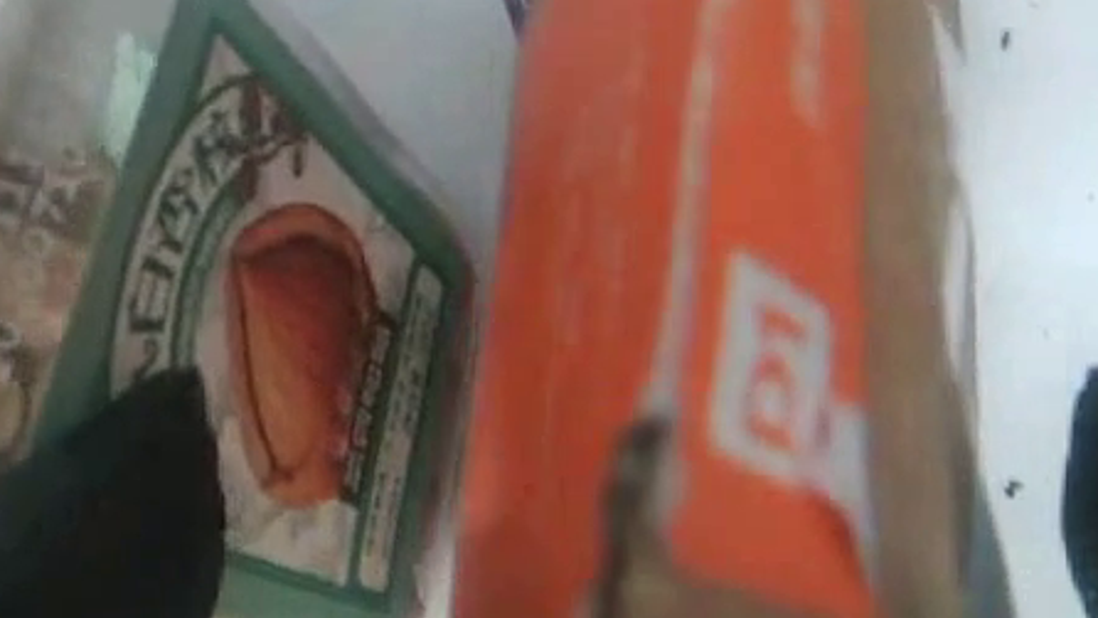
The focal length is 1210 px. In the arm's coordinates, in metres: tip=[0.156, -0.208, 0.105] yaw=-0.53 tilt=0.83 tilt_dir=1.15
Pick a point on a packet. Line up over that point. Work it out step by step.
Packet: pixel (242, 183)
Where the gripper would land: (705, 572)
Error right in the picture ≈ -0.039 m
Error up in the picture ≈ 0.026 m
Picture right, in the arm's axes = (cos(yaw), sin(yaw)) = (cos(-0.53), sin(-0.53)) = (0.863, -0.506)
Picture up, in the arm's axes = (-sin(yaw), cos(yaw)) = (0.506, 0.863)
Move = error right × picture right + error up × picture up = -0.039 × (0.863, -0.506) + 0.026 × (0.506, 0.863) = (-0.021, 0.042) m
New position = tip + move = (0.156, -0.208) + (-0.021, 0.042) = (0.135, -0.166) m
Distance to move = √((-0.021)² + 0.042²) = 0.047 m
Lined up before the move (within 0.02 m)? 0.047 ≥ 0.02, so no
